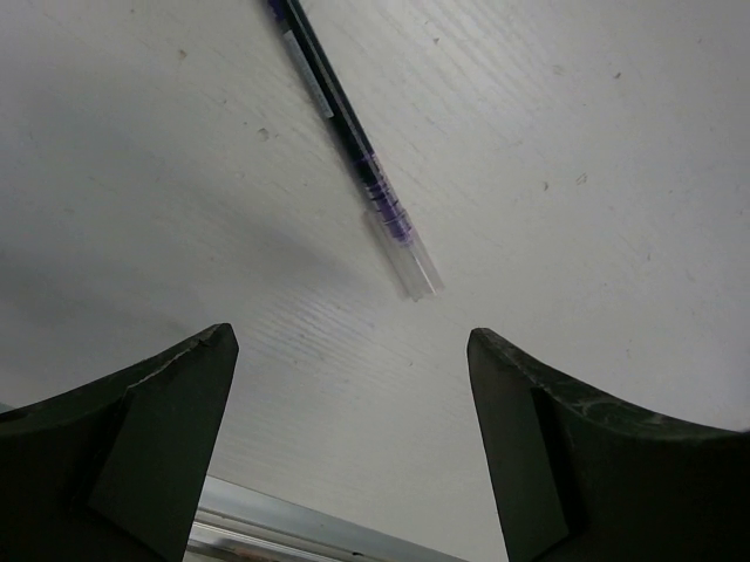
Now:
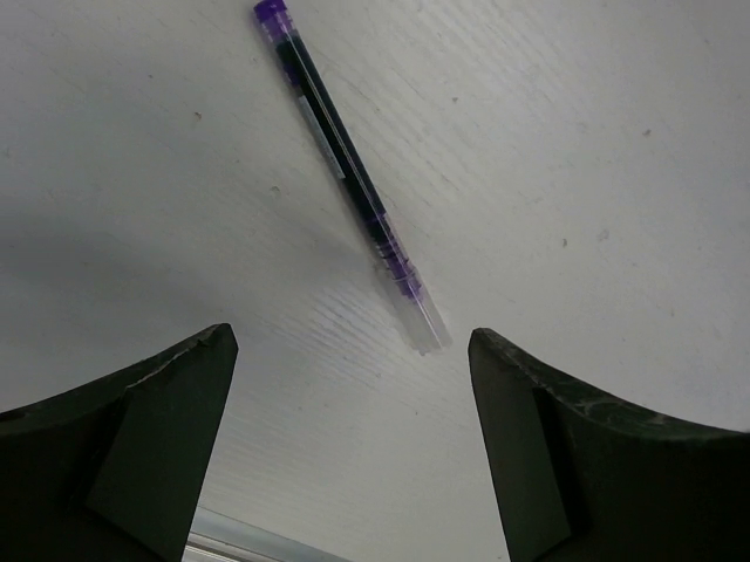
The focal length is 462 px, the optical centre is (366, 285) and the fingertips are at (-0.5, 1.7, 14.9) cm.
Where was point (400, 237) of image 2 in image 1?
[388, 178]
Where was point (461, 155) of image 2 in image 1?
[443, 96]
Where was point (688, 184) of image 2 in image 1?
[658, 127]
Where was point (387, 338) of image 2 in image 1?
[379, 287]
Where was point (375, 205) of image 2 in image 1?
[363, 145]
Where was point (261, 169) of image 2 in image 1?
[249, 110]
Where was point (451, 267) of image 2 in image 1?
[439, 210]
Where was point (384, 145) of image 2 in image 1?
[369, 86]
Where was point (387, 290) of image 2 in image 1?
[377, 235]
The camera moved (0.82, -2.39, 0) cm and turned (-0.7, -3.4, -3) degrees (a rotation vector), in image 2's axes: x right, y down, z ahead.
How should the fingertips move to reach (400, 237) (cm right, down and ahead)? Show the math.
Same point in image 1: (388, 178)
Lens distortion: small
Without the rotation = (388, 178) rotated by (0.7, 3.4, 3) degrees = (421, 174)
Disparity in y = 174 - 237 = -63 px
Pixels from centre = 174 - 285 = -111 px
Depth = (focal length × move down - pixels from centre × move ahead) / disparity = (462 × (-2.39) - (-111) × 0) / (-63) = (-1104.18 - 0) / (-63) = -1104.18 / (-63) = 17.5 cm
Right of the camera = (x - centre x) × depth / focal length = (400 - 366) × 17.5 / 462 = 1.3 cm
Down from the camera = (y - centre y) × depth / focal length = (237 - 285) × 17.5 / 462 = -1.8 cm
From the fingertips = (right, down, depth) - fingertips = (1.3, -1.8, 17.5) - (-0.5, 1.7, 14.9) = (1.8, -3.5, 2.6) cm
Between the fingers? no
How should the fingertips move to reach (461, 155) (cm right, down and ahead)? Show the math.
Same point in image 1: (443, 96)
Lens distortion: small
Without the rotation = (443, 96) rotated by (0.7, 3.4, 3) degrees = (482, 92)
Disparity in y = 92 - 155 = -63 px
Pixels from centre = 92 - 285 = -193 px
Depth = (focal length × move down - pixels from centre × move ahead) / disparity = (462 × (-2.39) - (-193) × 0) / (-63) = (-1104.18 - 0) / (-63) = -1104.18 / (-63) = 17.5 cm
Right of the camera = (x - centre x) × depth / focal length = (461 - 366) × 17.5 / 462 = 3.6 cm
Down from the camera = (y - centre y) × depth / focal length = (155 - 285) × 17.5 / 462 = -4.9 cm
From the fingertips = (right, down, depth) - fingertips = (3.6, -4.9, 17.5) - (-0.5, 1.7, 14.9) = (4.1, -6.6, 2.6) cm
Between the fingers? no
